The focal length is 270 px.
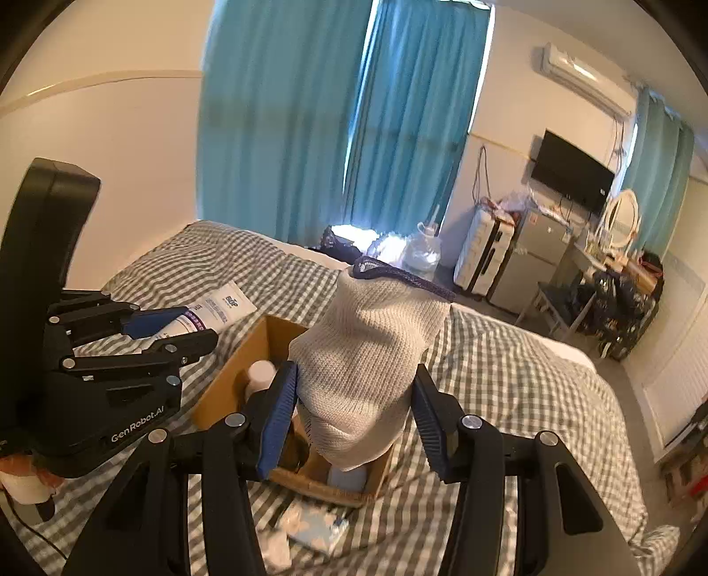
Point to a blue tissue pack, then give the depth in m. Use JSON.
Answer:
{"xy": [317, 527], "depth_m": 0.233}

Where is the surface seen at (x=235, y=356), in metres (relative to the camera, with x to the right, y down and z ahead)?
(-0.151, 0.075, 0.319)

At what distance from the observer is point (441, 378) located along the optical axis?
43.1 centimetres

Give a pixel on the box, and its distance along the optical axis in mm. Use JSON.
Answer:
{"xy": [230, 381], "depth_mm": 316}

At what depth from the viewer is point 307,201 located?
1789mm

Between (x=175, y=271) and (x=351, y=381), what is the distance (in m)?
0.545

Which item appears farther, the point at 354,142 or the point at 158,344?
the point at 354,142

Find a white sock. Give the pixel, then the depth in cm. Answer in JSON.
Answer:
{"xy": [372, 367], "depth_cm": 10.8}

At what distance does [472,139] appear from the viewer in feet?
5.705

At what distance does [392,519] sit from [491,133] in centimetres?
232.2

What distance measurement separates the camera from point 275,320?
37.9cm

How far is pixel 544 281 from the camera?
168.4 cm

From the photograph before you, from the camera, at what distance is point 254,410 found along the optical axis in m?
0.080

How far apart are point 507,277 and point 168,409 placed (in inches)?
82.05

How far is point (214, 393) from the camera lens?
28.3 cm

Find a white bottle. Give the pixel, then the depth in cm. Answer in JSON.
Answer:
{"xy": [260, 372], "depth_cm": 31.9}

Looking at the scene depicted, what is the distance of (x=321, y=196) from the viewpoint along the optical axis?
1962mm

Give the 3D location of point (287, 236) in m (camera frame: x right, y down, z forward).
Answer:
(-0.432, -0.397, 1.727)

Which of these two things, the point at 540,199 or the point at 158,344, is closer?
the point at 158,344

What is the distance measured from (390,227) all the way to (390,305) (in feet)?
7.851

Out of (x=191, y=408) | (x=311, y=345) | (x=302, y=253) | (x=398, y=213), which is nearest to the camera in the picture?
(x=311, y=345)
